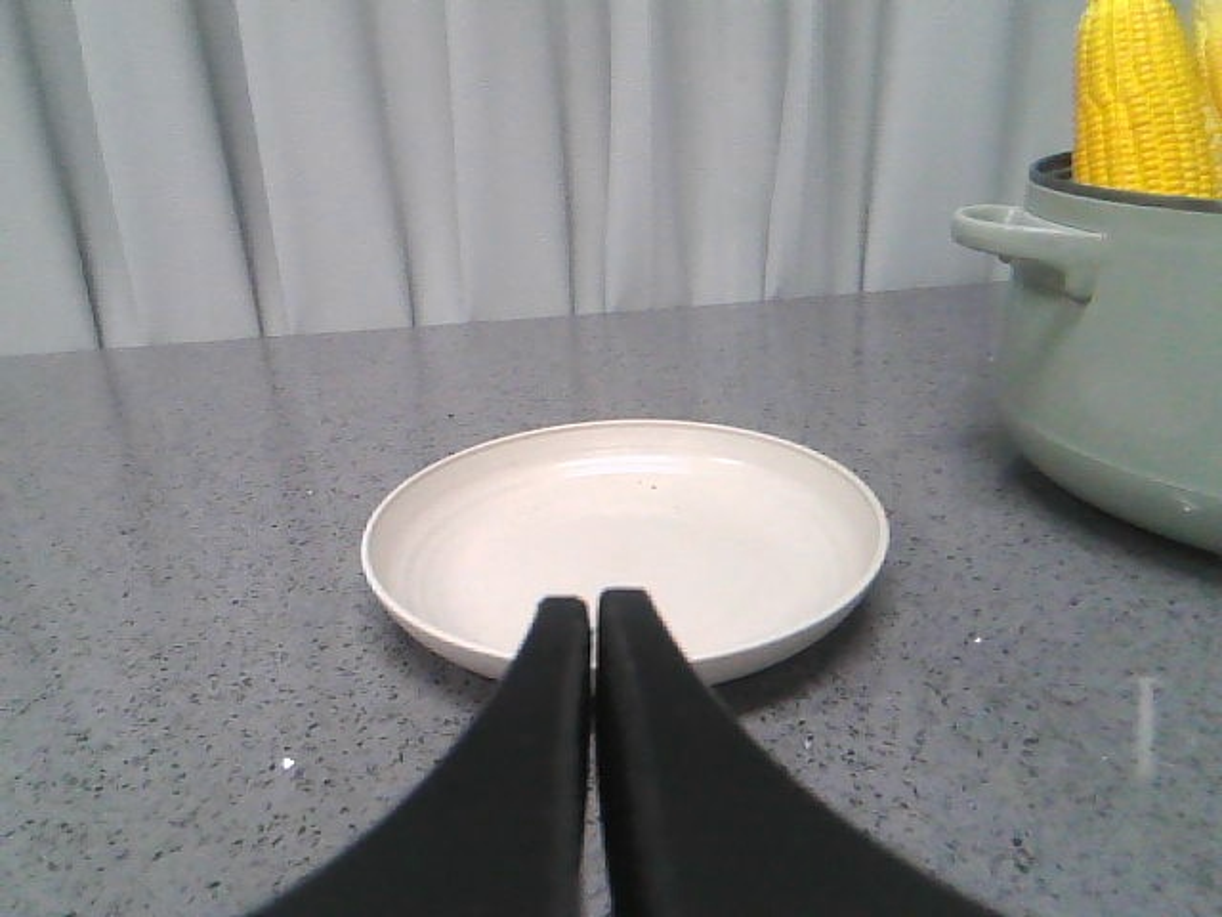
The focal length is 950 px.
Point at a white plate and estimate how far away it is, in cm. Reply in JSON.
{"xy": [753, 539], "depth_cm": 38.4}
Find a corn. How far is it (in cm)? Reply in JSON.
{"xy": [1142, 128], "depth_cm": 38.0}
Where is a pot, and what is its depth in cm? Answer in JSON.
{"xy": [1110, 354], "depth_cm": 35.1}
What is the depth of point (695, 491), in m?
0.42
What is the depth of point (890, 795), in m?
0.26
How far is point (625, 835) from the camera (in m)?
0.08
